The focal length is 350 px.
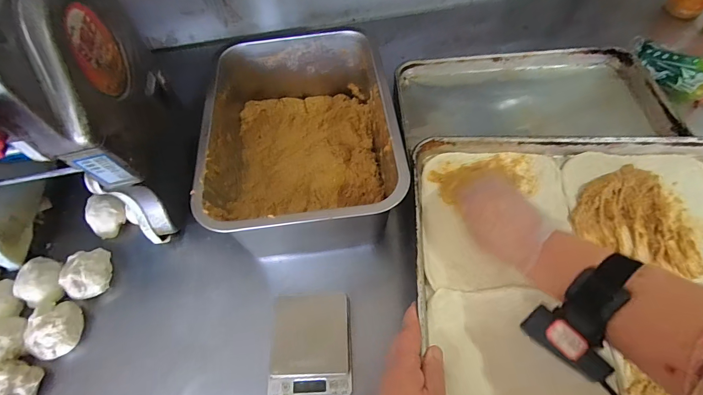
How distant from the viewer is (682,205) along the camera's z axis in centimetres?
44.7

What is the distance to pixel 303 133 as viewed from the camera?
0.631m

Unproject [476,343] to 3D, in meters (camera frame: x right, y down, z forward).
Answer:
(0.133, 0.156, 0.382)

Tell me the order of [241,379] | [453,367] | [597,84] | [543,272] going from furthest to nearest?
1. [597,84]
2. [241,379]
3. [453,367]
4. [543,272]

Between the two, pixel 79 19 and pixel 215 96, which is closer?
pixel 79 19

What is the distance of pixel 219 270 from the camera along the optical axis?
0.547m

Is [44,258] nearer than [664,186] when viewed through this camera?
No

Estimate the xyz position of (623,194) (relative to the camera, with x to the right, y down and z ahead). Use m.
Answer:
(0.336, -0.004, 0.446)

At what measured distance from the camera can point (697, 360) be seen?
240 mm

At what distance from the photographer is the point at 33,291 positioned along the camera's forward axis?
0.501m

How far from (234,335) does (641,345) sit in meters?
0.463

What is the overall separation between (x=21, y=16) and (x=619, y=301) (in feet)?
1.822

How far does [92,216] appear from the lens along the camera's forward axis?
1.840 ft

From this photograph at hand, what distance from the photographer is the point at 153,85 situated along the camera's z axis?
1.717 feet

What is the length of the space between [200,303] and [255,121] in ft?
1.042

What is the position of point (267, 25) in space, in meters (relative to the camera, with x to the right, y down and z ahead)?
(-0.200, -0.408, 0.834)

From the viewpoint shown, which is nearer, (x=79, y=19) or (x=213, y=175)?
(x=79, y=19)

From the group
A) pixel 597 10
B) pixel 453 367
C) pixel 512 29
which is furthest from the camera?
pixel 597 10

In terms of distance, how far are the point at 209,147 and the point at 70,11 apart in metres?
0.194

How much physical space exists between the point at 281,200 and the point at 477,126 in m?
0.337

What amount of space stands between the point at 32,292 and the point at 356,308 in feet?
1.532

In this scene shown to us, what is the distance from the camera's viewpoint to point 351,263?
0.527 metres

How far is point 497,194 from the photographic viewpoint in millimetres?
388
